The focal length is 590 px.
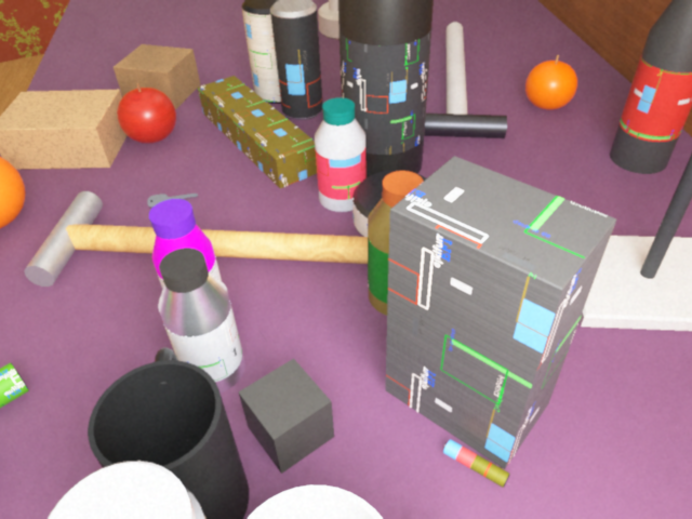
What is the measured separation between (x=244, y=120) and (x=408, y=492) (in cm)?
44.7

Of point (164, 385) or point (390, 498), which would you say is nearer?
point (164, 385)

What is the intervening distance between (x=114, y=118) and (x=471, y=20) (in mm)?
587

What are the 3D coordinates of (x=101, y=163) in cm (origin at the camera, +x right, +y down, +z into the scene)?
(-28.1, -11.0, 67.2)

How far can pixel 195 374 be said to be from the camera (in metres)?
0.339

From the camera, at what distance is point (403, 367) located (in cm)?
40.8

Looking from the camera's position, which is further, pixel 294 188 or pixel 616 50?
pixel 616 50

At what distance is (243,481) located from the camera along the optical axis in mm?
372

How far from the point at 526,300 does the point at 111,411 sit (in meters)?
0.235

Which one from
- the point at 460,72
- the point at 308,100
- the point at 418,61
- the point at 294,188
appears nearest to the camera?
the point at 418,61

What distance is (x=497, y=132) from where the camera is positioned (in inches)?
26.72

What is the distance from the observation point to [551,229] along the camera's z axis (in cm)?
30.7

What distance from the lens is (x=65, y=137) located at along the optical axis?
2.130 ft

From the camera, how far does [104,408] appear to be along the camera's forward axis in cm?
32.4

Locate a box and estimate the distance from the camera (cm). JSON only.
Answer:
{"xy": [260, 131], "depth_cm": 65.0}

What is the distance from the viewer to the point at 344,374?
45.8 centimetres

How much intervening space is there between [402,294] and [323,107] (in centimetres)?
25.3

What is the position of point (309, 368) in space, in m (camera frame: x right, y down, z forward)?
(-0.029, 0.086, 0.463)
